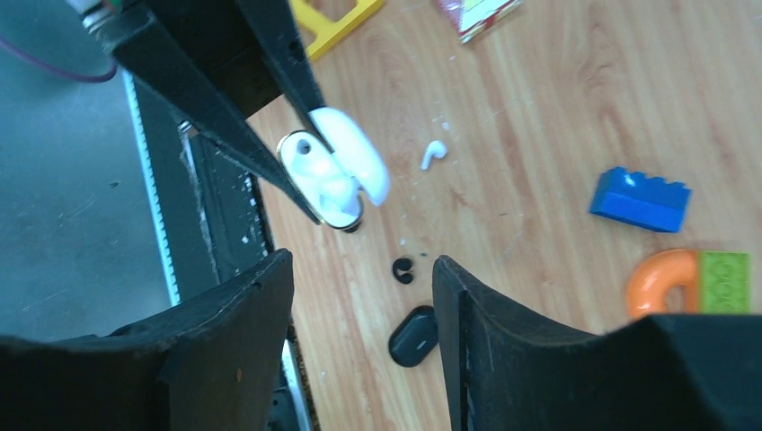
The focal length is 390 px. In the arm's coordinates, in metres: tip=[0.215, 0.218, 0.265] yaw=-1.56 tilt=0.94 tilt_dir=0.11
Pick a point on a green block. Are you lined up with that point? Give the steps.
Green block: at (723, 267)
Where the gripper would land if it went straight down: (408, 243)
Error right in the image: about 0.266 m
Error up in the image: about -0.020 m
Image right, in the arm's axes = (cos(yaw), sin(yaw)) = (cos(-1.56), sin(-1.56)) = (0.011, -1.000)
Image up, in the arm's axes = (-sin(yaw), cos(yaw)) = (1.000, 0.011)
Move = error right * image right + error up * image up = 0.266 * (0.011, -1.000) + (-0.020) * (1.000, 0.011) = (-0.017, -0.266) m
New position = tip + move = (0.215, 0.218) + (-0.017, -0.266) = (0.198, -0.048) m
Distance to move = sqrt((-0.017)^2 + (-0.266)^2) = 0.267 m
Lined up (within 0.02 m)? 0.267 >= 0.02, so no
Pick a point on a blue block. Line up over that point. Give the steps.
Blue block: at (636, 199)
Where the gripper would land if it went straight down: (408, 243)
Error right in the image: about 0.200 m
Error up in the image: about 0.038 m
Image right, in the arm's axes = (cos(yaw), sin(yaw)) = (cos(-1.56), sin(-1.56)) = (0.011, -1.000)
Image up, in the arm's axes = (-sin(yaw), cos(yaw)) = (1.000, 0.011)
Move = error right * image right + error up * image up = 0.200 * (0.011, -1.000) + 0.038 * (1.000, 0.011) = (0.040, -0.200) m
New position = tip + move = (0.215, 0.218) + (0.040, -0.200) = (0.255, 0.018) m
Distance to move = sqrt(0.040^2 + (-0.200)^2) = 0.204 m
Lined up before the move (within 0.02 m)? 0.204 >= 0.02, so no
